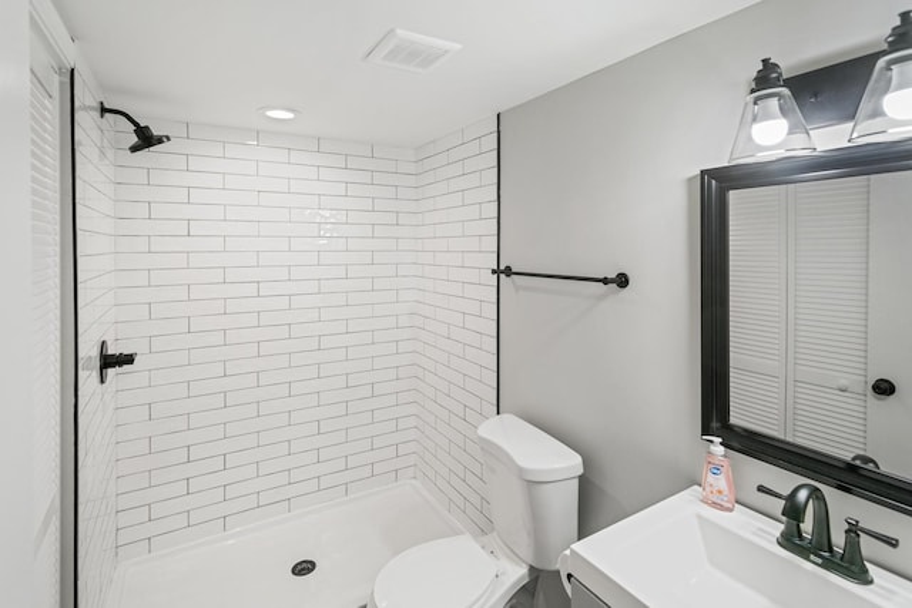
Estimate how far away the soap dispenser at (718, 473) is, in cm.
133.4
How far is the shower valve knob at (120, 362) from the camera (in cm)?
192.7
